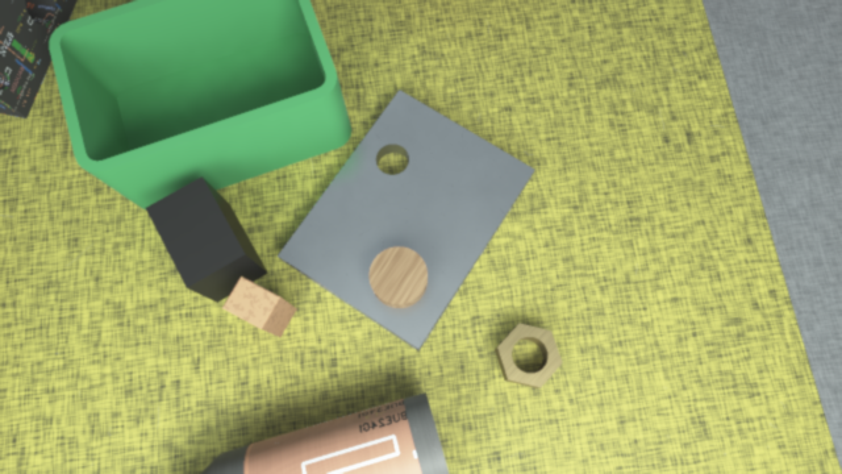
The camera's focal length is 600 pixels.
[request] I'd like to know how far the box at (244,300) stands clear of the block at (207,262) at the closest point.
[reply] 0.9 centimeters
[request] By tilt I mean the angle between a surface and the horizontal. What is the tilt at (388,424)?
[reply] 40 degrees
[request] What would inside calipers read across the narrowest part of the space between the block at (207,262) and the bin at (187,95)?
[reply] 1.5 centimeters
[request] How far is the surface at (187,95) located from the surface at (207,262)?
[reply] 16.6 centimeters
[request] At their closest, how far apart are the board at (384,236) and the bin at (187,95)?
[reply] 1.4 centimeters
